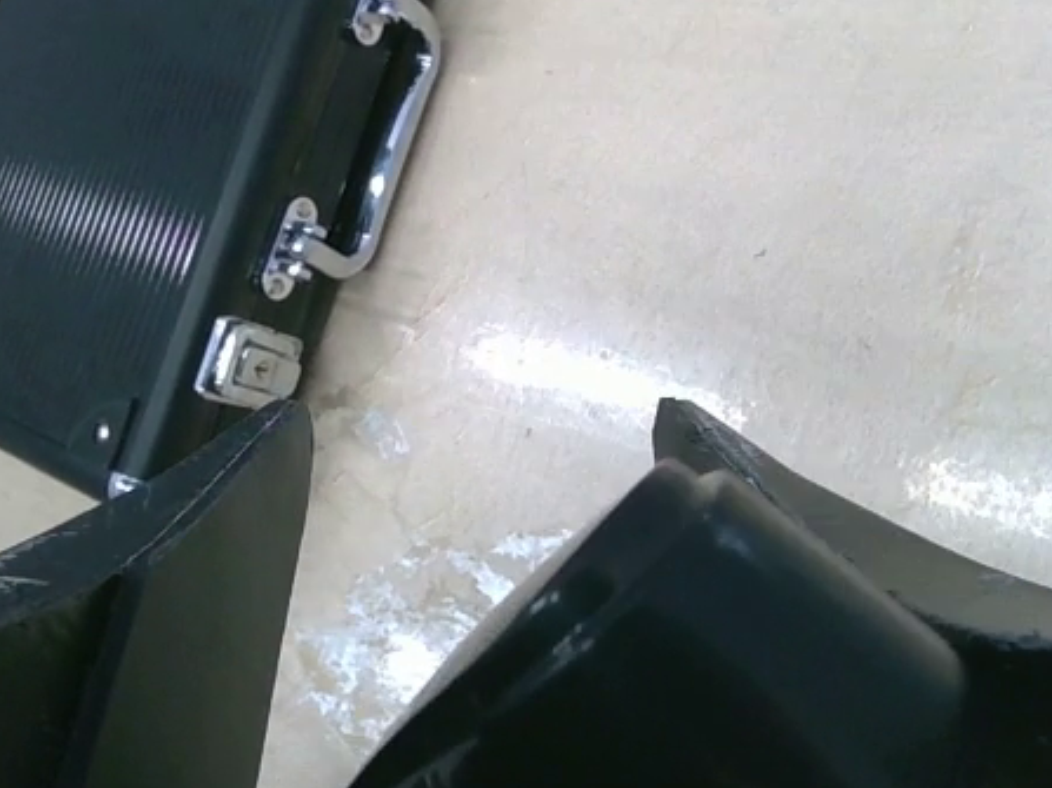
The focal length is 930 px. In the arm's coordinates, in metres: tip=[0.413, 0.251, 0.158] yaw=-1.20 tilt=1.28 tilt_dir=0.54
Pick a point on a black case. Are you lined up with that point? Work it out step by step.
Black case: pixel (194, 88)
Where the gripper would land, going straight down: (725, 519)
Offset right in the picture ≈ -0.157 m
Offset up in the picture ≈ 0.152 m
Picture right, in the arm's axes = (cos(yaw), sin(yaw)) = (cos(-1.20), sin(-1.20)) = (0.362, -0.932)
Picture up, in the arm's axes = (-sin(yaw), cos(yaw)) = (0.932, 0.362)
Move = offset right × picture right + offset up × picture up = -0.157 × (0.362, -0.932) + 0.152 × (0.932, 0.362) = (0.085, 0.201) m
New position = tip + move = (0.413, 0.251) + (0.085, 0.201) = (0.498, 0.452) m
Distance to move = √(0.085² + 0.201²) = 0.218 m
Lined up (within 0.02 m)? 0.218 ≥ 0.02, so no
